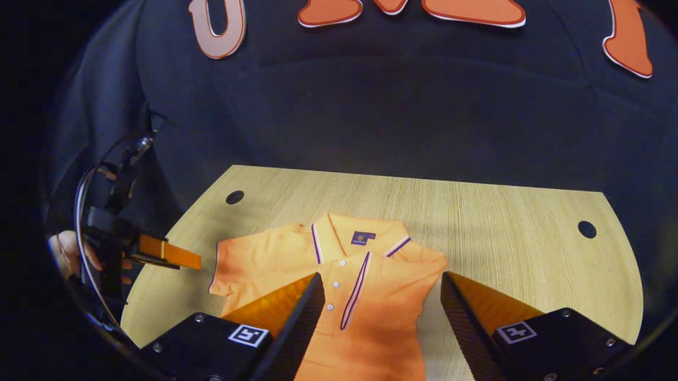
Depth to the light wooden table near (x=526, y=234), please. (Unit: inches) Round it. 12
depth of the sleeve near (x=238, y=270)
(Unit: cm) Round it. 37
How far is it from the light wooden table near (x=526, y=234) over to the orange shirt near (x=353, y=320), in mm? 348
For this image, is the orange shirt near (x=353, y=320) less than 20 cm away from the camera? Nope.
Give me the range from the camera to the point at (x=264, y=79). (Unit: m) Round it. 0.42
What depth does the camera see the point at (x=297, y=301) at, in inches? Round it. 5
